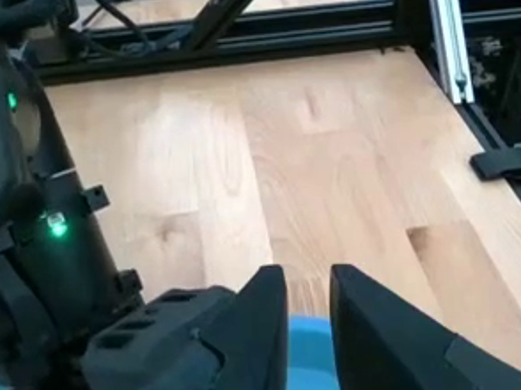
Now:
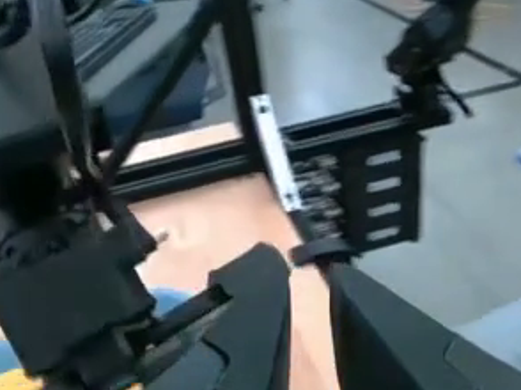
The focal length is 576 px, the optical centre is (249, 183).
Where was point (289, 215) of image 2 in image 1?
[460, 108]
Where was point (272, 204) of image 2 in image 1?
[431, 91]
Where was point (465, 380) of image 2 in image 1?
on the gripper
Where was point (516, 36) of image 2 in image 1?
out of view
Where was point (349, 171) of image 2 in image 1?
[519, 61]
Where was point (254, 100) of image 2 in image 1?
out of view
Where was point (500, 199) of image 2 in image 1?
out of view
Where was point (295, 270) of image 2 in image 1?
[479, 185]
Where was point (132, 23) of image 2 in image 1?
out of view
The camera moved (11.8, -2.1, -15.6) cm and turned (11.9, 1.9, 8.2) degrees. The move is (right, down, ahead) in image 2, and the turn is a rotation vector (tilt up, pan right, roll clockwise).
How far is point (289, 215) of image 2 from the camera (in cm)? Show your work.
Match in image 1: (460, 108)
Lens distortion: small
With the camera's turn undone = (460, 108) rotated by (-11.9, -1.9, -8.2) degrees = (432, 201)
Disparity in x = 432 − 289 = 143 px
Pixels from centre = 432 − 249 = 183 px
Depth = (focal length × move right − pixels from centre × move ahead) / disparity = (576 × 11.8 − 183 × (-15.6)) / 143 = (6796.8 − (-2854.8)) / 143 = 9651.6 / 143 = 67.5 cm
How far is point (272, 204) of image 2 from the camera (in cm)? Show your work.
Match in image 1: (431, 91)
Lens distortion: small
With the camera's turn undone = (431, 91) rotated by (-11.9, -1.9, -8.2) degrees = (401, 188)
Disparity in x = 401 − 272 = 129 px
Pixels from centre = 401 − 249 = 152 px
Depth = (focal length × move right − pixels from centre × move ahead) / disparity = (576 × 11.8 − 152 × (-15.6)) / 129 = (6796.8 − (-2371.2)) / 129 = 9168 / 129 = 71.1 cm
